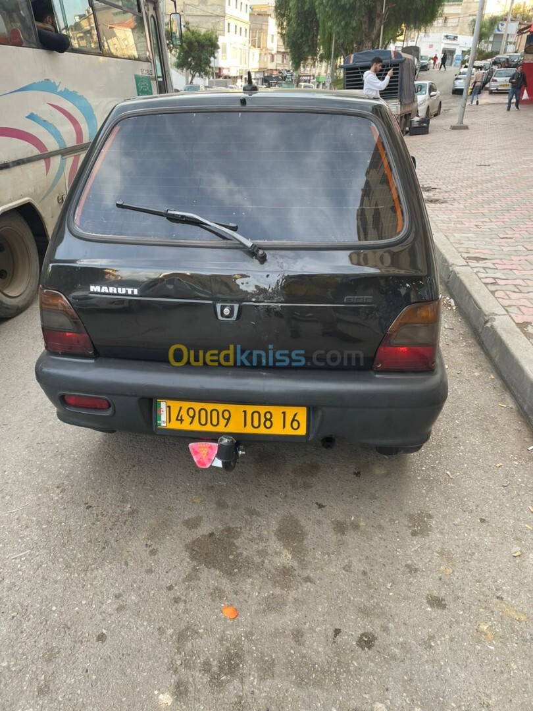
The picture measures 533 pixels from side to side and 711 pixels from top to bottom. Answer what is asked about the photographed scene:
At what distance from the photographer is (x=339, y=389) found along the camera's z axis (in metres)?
2.10

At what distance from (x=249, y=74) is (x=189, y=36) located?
5386 centimetres

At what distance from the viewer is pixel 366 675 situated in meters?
1.75

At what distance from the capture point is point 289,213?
214cm

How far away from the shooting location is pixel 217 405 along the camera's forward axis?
85.4 inches

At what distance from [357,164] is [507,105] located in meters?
26.8

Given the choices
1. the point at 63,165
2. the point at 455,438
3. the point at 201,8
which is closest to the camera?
the point at 455,438

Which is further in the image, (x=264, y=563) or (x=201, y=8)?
(x=201, y=8)

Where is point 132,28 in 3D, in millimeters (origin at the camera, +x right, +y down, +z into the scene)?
(-1863, -4546, 7129)

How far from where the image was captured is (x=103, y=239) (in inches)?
87.0

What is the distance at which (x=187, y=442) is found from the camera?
2941 mm

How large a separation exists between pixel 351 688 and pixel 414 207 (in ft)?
6.07

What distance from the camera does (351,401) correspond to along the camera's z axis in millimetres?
2111

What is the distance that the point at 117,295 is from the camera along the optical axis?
84.1 inches

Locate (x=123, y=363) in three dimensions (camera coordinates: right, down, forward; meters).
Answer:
(-0.63, 0.03, 2.25)

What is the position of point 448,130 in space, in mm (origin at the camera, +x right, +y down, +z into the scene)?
(6353, -7846, 17891)

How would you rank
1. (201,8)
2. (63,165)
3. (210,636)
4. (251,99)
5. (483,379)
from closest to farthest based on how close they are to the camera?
(210,636) → (251,99) → (483,379) → (63,165) → (201,8)

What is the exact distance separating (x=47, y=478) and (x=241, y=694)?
1.53m

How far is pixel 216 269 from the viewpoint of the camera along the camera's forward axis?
2.06 meters

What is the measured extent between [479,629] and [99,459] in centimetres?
200

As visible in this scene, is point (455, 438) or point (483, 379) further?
point (483, 379)

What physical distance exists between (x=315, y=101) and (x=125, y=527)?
6.96 ft

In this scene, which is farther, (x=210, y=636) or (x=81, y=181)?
(x=81, y=181)
